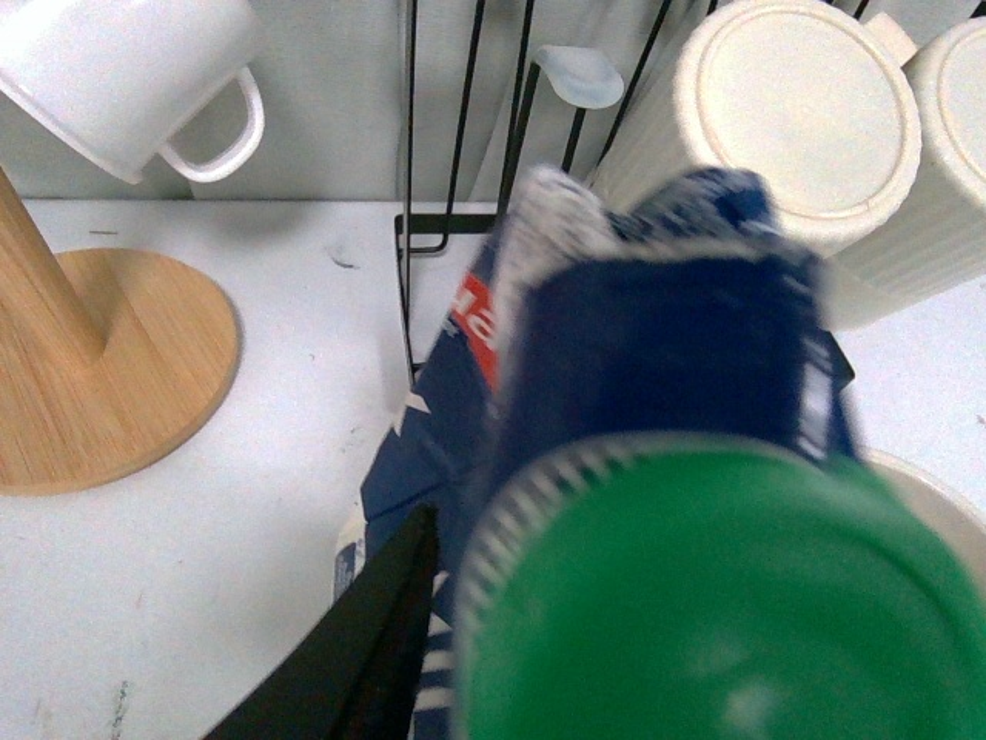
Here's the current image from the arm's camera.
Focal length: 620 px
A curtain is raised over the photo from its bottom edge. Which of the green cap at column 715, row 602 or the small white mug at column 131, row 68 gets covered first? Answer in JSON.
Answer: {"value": "the green cap"}
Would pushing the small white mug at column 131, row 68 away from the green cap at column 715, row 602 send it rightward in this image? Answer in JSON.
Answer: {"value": "no"}
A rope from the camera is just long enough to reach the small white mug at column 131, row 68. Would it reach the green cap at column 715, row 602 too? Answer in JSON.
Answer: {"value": "yes"}
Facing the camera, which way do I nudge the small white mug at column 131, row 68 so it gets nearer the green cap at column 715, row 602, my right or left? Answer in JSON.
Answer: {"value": "left"}
